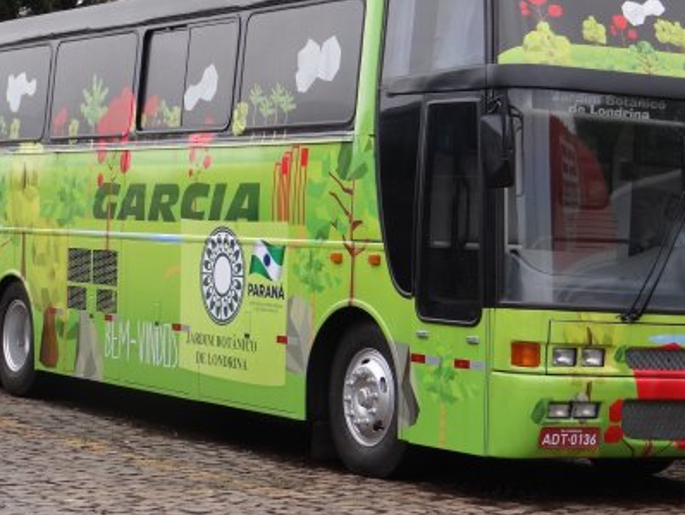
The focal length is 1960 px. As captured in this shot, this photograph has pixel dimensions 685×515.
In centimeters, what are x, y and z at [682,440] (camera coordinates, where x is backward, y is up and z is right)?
(-1144, -107, 199)

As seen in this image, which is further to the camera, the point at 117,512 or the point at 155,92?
the point at 155,92

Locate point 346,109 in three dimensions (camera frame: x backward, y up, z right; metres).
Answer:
(-12.63, 0.96, 0.03)

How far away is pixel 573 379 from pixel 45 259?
23.2 ft

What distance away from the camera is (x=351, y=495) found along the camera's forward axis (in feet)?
37.4

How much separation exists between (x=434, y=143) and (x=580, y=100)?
0.94 meters

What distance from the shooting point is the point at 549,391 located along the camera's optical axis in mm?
11003

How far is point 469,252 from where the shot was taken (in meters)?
11.3

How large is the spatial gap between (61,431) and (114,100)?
2925 mm

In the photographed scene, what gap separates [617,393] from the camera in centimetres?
1118

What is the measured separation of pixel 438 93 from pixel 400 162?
0.53 m

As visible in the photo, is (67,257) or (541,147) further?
(67,257)

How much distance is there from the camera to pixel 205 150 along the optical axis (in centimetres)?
1445

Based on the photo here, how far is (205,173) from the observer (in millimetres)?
14423

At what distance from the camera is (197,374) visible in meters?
14.5

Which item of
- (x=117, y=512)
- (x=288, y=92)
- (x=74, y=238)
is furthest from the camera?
(x=74, y=238)

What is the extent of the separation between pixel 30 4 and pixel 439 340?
28040mm

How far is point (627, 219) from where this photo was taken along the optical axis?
11.3 meters

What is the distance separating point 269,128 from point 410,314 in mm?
2350

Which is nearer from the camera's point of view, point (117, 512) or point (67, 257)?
point (117, 512)

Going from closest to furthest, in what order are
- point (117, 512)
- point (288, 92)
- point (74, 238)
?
point (117, 512), point (288, 92), point (74, 238)

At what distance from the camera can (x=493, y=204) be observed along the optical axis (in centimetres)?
1110

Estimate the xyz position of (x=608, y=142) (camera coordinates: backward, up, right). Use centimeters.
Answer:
(-1130, 67, 154)
